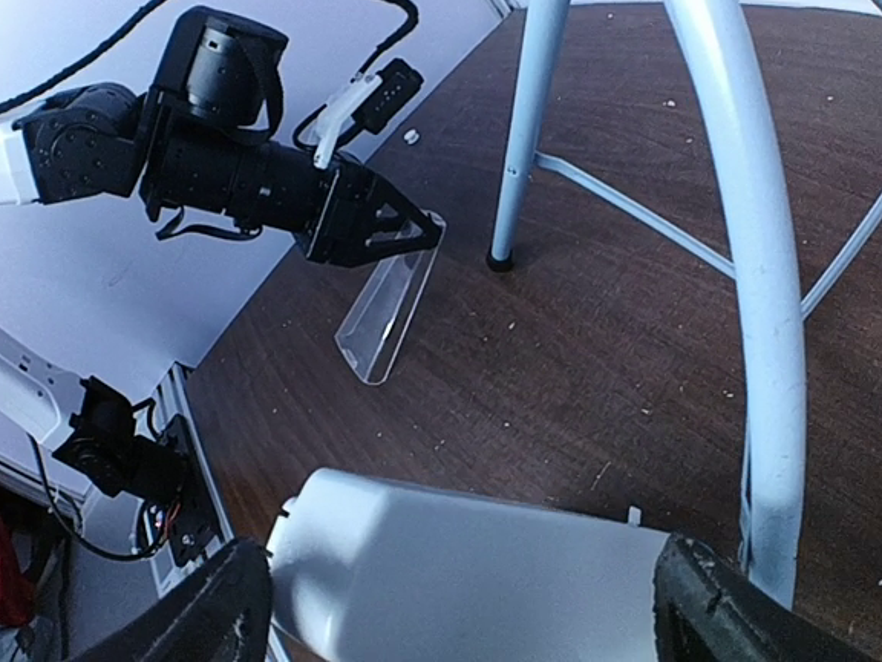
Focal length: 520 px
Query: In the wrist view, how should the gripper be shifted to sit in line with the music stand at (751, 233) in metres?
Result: 0.053 m to the right, 0.063 m up
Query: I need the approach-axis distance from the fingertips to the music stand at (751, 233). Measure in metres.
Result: 0.019 m
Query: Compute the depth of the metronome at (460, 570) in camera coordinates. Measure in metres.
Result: 0.096 m
